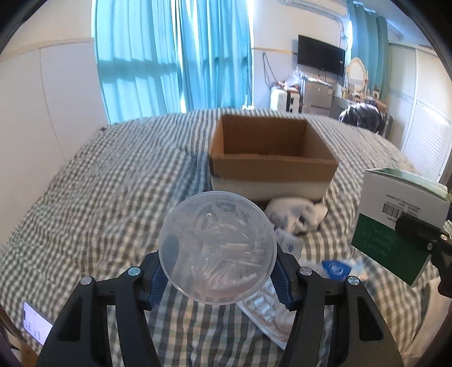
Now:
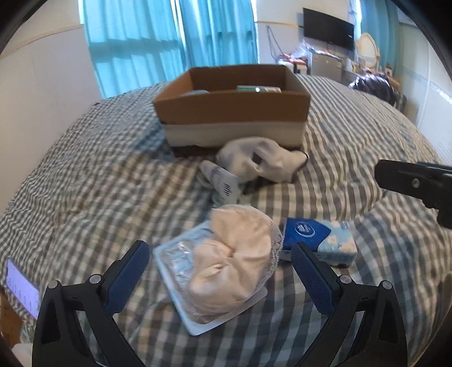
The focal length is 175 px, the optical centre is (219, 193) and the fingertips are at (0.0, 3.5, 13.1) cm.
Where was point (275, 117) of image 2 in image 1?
[309, 180]
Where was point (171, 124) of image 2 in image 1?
[224, 179]
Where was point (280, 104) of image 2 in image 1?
[315, 170]
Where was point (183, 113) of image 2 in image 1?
[236, 174]
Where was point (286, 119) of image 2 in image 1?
[317, 180]
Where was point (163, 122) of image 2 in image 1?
[216, 176]
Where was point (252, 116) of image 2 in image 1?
[293, 180]
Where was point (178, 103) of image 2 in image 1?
[233, 163]
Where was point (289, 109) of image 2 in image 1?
[320, 174]
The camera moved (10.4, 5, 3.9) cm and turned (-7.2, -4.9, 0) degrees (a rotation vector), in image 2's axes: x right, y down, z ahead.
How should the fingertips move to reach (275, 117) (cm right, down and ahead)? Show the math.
Match in image 1: (309, 180)
Lens distortion: too large to triangulate
Depth by eye ≈ 21.2 cm
Right of the camera ≈ 7.5 cm
Down from the camera ≈ -10.3 cm
From the fingertips = (right, down, depth) - fingertips = (7.5, -10.3, 21.2) - (0.0, 3.5, 13.1) = (7.5, -13.8, 8.1) cm
Would closing now pinch that exact spot? no
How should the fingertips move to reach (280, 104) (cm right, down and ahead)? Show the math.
Match in image 1: (315, 170)
Lens distortion: too large to triangulate
Depth by eye ≈ 19.5 cm
Right of the camera ≈ 7.9 cm
Down from the camera ≈ -11.6 cm
From the fingertips = (right, down, depth) - fingertips = (7.9, -11.6, 19.5) - (0.0, 3.5, 13.1) = (7.9, -15.1, 6.4) cm
Would closing now pinch that exact spot? no
